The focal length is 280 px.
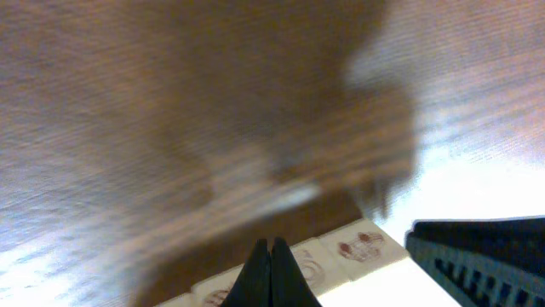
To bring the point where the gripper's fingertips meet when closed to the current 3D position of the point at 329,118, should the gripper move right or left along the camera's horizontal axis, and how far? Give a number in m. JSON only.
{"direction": "right", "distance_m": 0.024}

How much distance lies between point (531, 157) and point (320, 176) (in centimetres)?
17.8

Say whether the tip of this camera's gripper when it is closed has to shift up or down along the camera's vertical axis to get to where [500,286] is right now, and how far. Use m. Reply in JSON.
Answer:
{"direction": "down", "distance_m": 0.022}

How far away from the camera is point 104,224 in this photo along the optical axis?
0.309ft

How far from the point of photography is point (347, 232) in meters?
0.137

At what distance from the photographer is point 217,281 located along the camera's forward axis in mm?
119

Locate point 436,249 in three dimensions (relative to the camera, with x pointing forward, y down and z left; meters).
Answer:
(0.127, 0.044, -0.076)

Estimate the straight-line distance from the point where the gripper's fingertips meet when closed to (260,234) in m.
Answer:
0.028

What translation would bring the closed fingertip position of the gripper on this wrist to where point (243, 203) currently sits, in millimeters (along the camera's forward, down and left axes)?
(18, -14, 11)

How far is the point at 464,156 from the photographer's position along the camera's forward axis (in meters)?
0.163

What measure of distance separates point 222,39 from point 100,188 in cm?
6.2

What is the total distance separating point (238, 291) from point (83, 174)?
0.205 feet

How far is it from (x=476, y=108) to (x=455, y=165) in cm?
3.4

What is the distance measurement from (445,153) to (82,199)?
0.567 ft

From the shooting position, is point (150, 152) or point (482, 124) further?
point (482, 124)

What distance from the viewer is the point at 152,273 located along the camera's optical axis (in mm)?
108

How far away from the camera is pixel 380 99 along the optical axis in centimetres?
12.2

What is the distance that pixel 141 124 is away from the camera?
88 mm

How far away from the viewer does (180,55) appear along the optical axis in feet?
0.280

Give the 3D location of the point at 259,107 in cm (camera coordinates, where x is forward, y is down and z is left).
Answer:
(10.2, -1.7, 0.5)

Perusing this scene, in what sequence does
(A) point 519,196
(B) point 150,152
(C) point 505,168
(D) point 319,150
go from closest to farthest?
(B) point 150,152
(D) point 319,150
(C) point 505,168
(A) point 519,196

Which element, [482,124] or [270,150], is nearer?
[270,150]

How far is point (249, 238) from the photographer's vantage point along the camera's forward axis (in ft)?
0.398

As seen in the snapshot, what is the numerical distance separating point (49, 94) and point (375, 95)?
0.116m

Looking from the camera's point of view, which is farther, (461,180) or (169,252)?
(461,180)

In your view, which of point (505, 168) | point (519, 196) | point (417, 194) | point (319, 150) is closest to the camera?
point (319, 150)

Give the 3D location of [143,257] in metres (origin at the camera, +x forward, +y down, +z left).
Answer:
(0.105, 0.039, 0.049)
